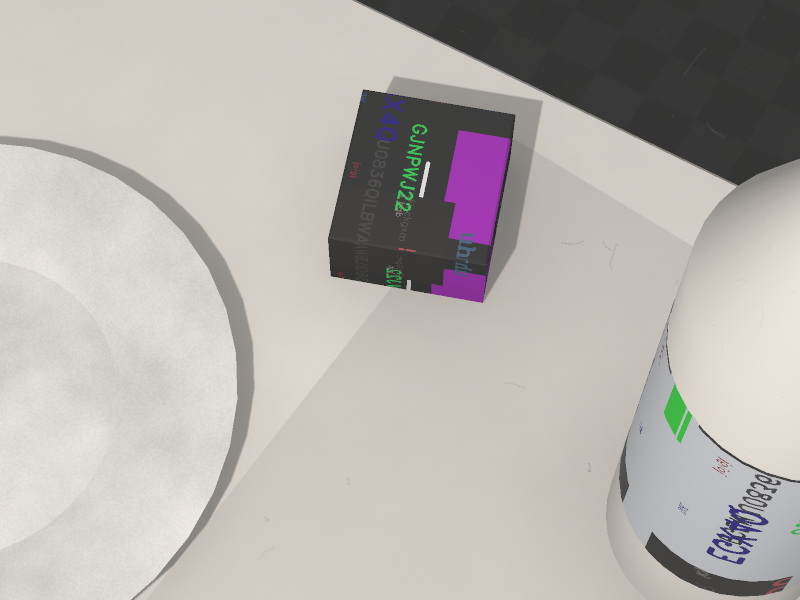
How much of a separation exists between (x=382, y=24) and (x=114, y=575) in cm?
24.6

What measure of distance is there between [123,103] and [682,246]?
0.22 meters

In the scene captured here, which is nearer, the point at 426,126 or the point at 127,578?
the point at 127,578

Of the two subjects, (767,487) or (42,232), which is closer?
(767,487)

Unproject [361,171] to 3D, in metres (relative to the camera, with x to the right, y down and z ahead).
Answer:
(-0.014, -0.046, 0.630)

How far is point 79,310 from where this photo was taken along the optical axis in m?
0.64

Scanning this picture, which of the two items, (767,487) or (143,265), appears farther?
(143,265)

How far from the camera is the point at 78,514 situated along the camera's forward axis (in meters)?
0.60

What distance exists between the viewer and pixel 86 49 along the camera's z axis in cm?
69.0

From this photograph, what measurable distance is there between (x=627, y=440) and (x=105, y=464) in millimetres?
184

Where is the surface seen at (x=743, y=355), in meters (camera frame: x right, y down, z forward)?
(0.083, 0.013, 0.424)

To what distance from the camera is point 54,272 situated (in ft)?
2.11

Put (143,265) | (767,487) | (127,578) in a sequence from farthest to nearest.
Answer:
1. (143,265)
2. (127,578)
3. (767,487)

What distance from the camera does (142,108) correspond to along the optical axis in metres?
0.68

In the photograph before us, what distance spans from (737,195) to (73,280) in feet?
0.94

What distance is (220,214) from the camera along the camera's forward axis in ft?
2.16

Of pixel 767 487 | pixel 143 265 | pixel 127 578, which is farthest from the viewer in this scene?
pixel 143 265

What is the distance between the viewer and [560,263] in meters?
0.65

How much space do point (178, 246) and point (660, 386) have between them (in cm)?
21.9

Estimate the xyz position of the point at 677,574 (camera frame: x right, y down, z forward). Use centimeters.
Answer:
(8.8, 8.7, 55.8)

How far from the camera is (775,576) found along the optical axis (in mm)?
537

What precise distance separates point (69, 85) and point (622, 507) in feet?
0.90

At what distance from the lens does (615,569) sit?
0.60 metres
